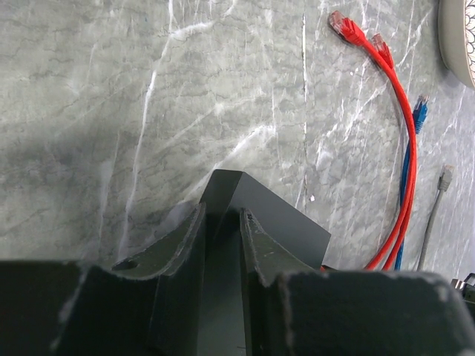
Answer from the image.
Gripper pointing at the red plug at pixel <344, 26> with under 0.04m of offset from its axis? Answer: no
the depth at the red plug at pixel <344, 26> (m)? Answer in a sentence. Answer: From the viewpoint of this photo, the red plug at pixel <344, 26> is 0.243m away.
